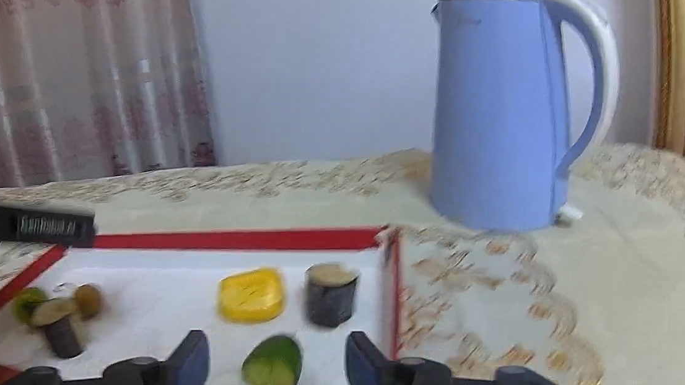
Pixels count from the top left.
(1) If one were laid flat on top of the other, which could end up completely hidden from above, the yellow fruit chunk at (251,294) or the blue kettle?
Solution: the yellow fruit chunk
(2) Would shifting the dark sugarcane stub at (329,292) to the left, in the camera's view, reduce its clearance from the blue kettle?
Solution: no
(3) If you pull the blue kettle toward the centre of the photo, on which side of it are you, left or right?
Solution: left
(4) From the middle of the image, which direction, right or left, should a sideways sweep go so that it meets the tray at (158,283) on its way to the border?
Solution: left
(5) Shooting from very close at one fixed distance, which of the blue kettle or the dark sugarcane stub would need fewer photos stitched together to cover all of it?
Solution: the dark sugarcane stub
